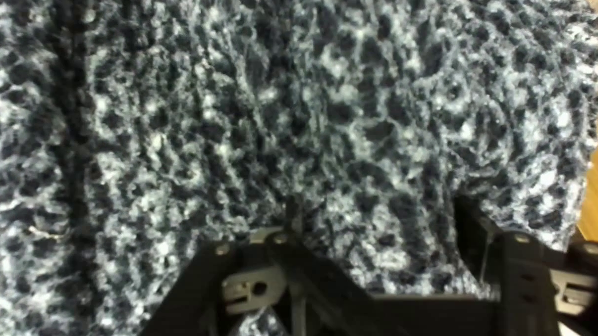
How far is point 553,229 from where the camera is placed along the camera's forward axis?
157 mm

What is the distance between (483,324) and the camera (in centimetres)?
8.5

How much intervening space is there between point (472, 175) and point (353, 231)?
0.177ft

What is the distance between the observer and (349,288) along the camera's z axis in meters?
0.090

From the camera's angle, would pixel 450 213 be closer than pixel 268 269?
No

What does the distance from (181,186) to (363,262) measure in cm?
8.3

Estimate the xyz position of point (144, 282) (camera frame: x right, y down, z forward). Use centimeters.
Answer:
(-6.7, 5.0, 15.9)

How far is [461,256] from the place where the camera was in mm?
147

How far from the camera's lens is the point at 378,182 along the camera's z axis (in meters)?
0.138

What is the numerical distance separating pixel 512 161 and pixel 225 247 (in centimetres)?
11.8

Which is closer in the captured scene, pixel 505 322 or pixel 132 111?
pixel 505 322

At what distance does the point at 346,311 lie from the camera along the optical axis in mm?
82

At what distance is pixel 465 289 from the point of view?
14.7 cm

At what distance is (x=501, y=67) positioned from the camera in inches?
5.51

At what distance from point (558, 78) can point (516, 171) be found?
40 mm

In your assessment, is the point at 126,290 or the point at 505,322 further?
the point at 126,290

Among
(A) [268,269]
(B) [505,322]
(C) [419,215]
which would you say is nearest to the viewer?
(B) [505,322]

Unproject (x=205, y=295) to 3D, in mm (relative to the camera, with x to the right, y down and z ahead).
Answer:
(-24, 33, 95)

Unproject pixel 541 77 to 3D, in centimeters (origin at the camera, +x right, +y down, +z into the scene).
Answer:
(9.6, -3.6, 14.2)

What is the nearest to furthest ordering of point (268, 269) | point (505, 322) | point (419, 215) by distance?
1. point (505, 322)
2. point (268, 269)
3. point (419, 215)

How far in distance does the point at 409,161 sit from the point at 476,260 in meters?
0.046

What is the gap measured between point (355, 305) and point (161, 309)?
48 millimetres

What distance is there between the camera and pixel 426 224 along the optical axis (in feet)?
0.461
